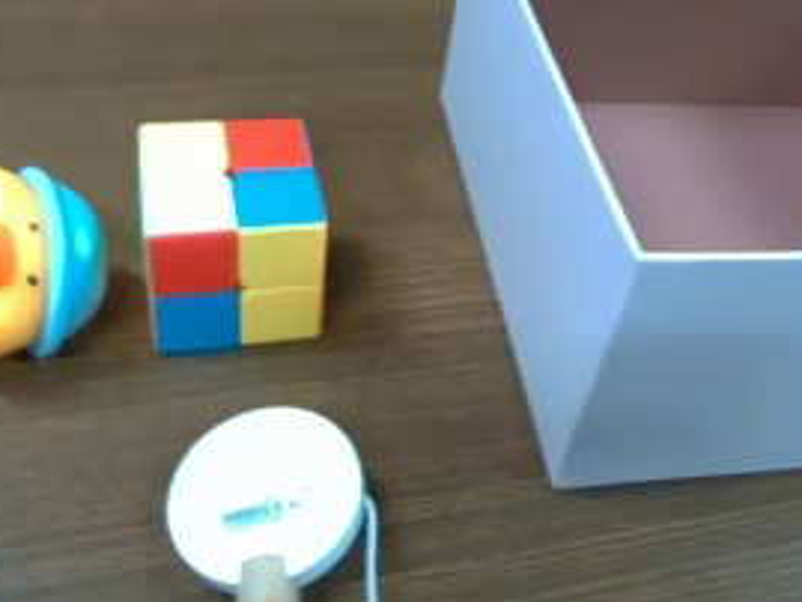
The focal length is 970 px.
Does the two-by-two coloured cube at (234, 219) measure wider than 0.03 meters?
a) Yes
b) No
a
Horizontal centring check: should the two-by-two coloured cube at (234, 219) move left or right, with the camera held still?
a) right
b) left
a
